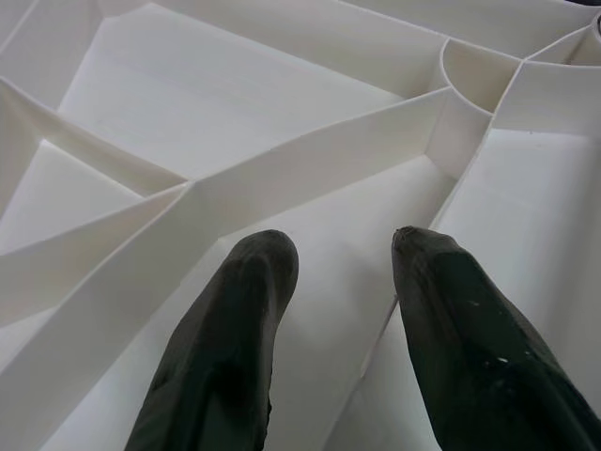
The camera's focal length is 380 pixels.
depth from camera for the spot at (19, 306) Answer: Roughly 11.7cm from the viewpoint.
Tell me the distance from the viewpoint to the spot at (133, 149). Answer: 15.2cm.
Would the spot at (160, 204) be more than 5cm from the camera in this shot? (Y/N) Answer: Y
What distance separates the spot at (316, 241) from the camera? Answer: Depth: 14.0cm.
What depth does the camera see the spot at (130, 235) at? Answer: I'd say 11.9cm.
At what distance from the camera does the spot at (307, 152) appear? Answer: Approximately 13.1cm.
From where this photo was taken, how far away is the spot at (139, 328)? Answer: It's roughly 12.4cm from the lens.
